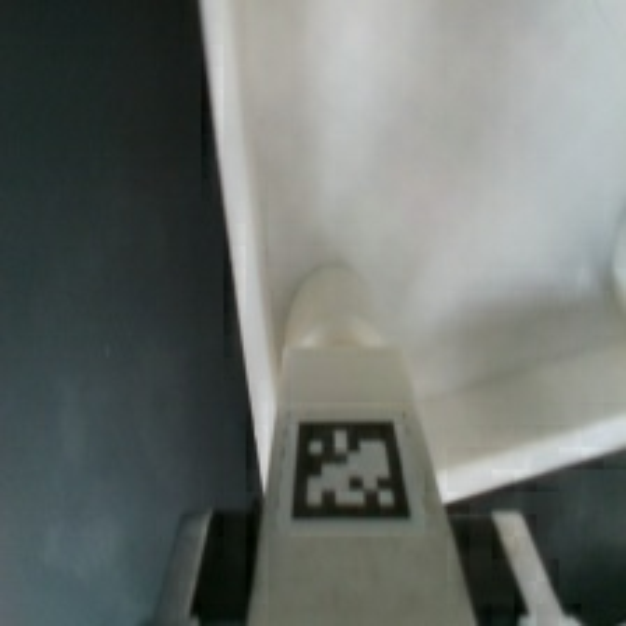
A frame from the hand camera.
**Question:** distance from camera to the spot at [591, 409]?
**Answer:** The camera is 0.150 m from the spot at [591, 409].

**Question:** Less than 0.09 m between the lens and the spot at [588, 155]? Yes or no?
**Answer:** no

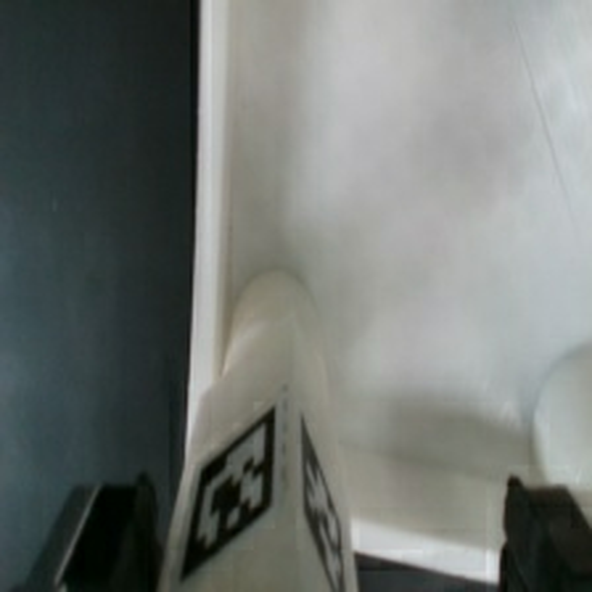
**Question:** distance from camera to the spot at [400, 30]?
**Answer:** The camera is 0.128 m from the spot at [400, 30].

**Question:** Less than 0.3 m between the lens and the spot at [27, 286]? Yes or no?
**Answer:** yes

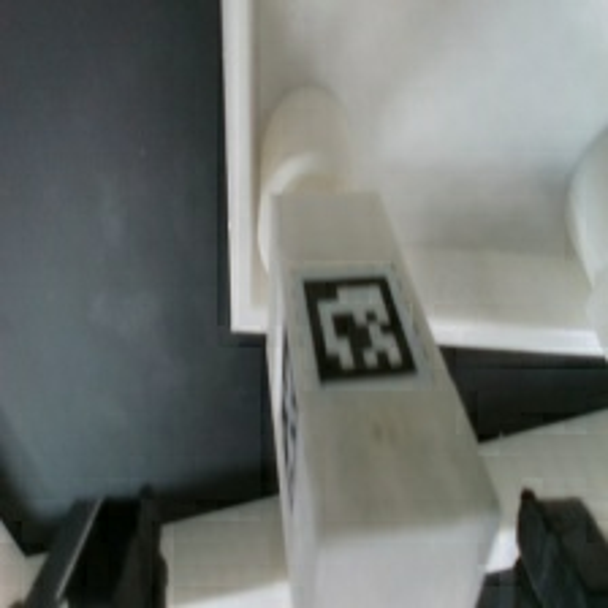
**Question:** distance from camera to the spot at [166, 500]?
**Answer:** The camera is 0.236 m from the spot at [166, 500].

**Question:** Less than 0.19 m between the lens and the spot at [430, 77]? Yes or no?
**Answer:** yes

